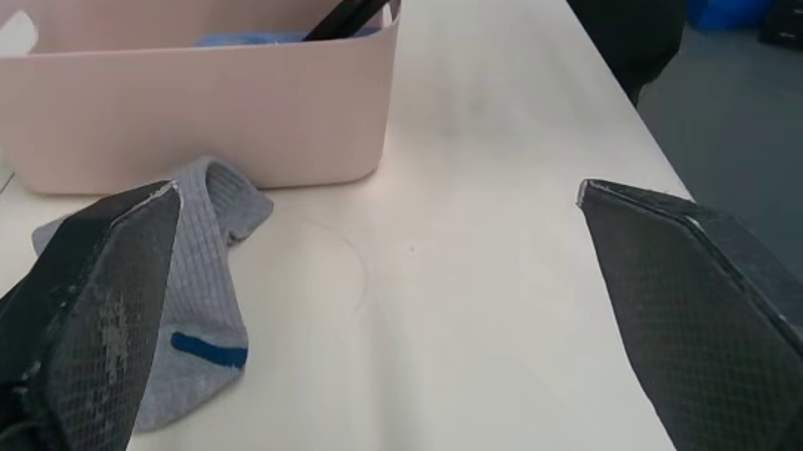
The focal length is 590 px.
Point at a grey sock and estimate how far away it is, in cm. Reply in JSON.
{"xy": [200, 357], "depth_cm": 22.9}
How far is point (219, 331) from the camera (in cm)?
23.1
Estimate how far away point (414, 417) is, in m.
0.216
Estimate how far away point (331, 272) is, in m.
0.275
